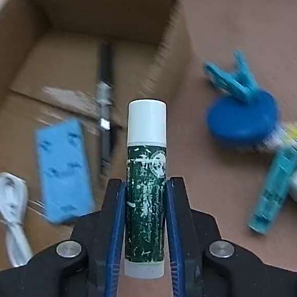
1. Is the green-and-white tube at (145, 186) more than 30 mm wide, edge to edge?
no
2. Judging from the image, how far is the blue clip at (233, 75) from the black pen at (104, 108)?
about 97 mm
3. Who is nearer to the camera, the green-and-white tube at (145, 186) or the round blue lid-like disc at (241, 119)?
the green-and-white tube
